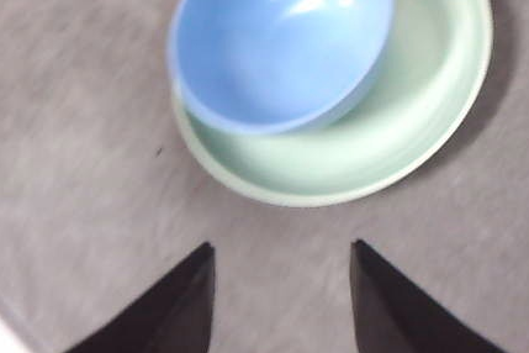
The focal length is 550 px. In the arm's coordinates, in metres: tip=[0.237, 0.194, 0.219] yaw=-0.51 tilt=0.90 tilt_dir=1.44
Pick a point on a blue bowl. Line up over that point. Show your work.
Blue bowl: pixel (282, 22)
Where the gripper would land: (436, 336)
Offset right in the picture ≈ -0.075 m
Offset up in the picture ≈ 0.196 m
Picture right, in the arm's axes = (cos(yaw), sin(yaw)) = (cos(-0.51), sin(-0.51)) = (0.873, -0.488)
Picture up, in the arm's axes = (-sin(yaw), cos(yaw)) = (0.488, 0.873)
Move = offset right × picture right + offset up × picture up = -0.075 × (0.873, -0.488) + 0.196 × (0.488, 0.873) = (0.030, 0.208) m
New position = tip + move = (0.237, 0.194) + (0.030, 0.208) = (0.267, 0.402) m
Length of the move = √(0.030² + 0.208²) = 0.210 m
Already lined up (within 0.02 m)? 0.210 ≥ 0.02, so no
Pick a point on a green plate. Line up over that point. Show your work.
Green plate: pixel (435, 61)
Where the gripper would land: (436, 336)
Offset right in the picture ≈ 0.019 m
Offset up in the picture ≈ 0.149 m
Picture right, in the arm's axes = (cos(yaw), sin(yaw)) = (cos(-0.51), sin(-0.51)) = (0.873, -0.488)
Picture up, in the arm's axes = (-sin(yaw), cos(yaw)) = (0.488, 0.873)
Move = offset right × picture right + offset up × picture up = 0.019 × (0.873, -0.488) + 0.149 × (0.488, 0.873) = (0.089, 0.121) m
New position = tip + move = (0.237, 0.194) + (0.089, 0.121) = (0.326, 0.315) m
Length of the move = √(0.089² + 0.121²) = 0.150 m
Already lined up (within 0.02 m)? 0.150 ≥ 0.02, so no
